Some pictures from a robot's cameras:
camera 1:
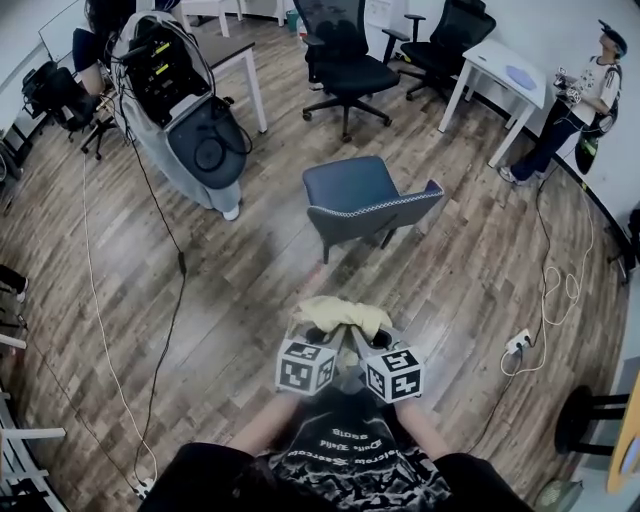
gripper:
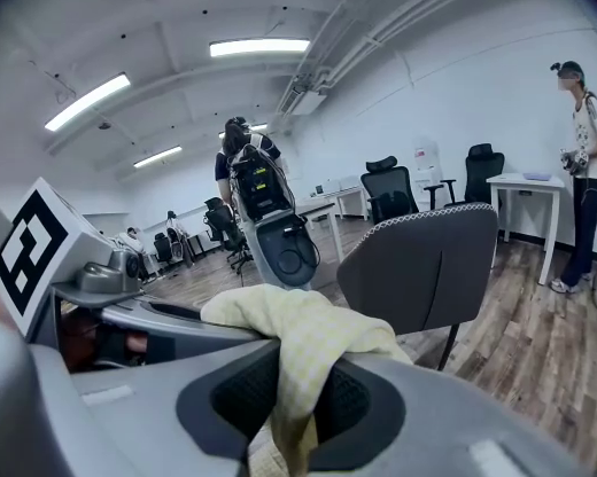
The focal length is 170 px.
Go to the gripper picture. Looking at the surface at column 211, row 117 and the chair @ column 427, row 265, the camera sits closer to the chair @ column 427, row 265.
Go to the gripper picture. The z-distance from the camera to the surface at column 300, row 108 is 3.4 meters.
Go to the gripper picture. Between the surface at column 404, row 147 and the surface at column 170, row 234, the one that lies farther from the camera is the surface at column 170, row 234.
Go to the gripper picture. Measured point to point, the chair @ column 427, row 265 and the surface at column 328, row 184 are 3.1 meters apart.
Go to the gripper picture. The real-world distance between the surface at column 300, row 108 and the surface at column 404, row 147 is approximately 2.5 meters.
